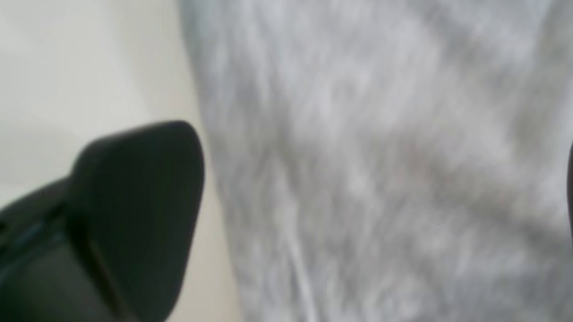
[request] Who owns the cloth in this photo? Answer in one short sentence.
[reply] I can't tell who owns it from the photo.
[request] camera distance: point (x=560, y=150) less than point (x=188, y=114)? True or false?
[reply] true
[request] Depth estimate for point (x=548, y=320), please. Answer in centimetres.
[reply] 13.8 centimeters
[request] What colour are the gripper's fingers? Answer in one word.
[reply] Black
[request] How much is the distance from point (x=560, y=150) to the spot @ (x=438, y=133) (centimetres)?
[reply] 3.9 centimeters
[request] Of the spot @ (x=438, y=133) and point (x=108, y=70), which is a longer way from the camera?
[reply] point (x=108, y=70)
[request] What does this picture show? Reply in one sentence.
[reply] A blurry close-up shows a mottled grey cloth lying on a pale surface, with dark gripper fingers at the edges.
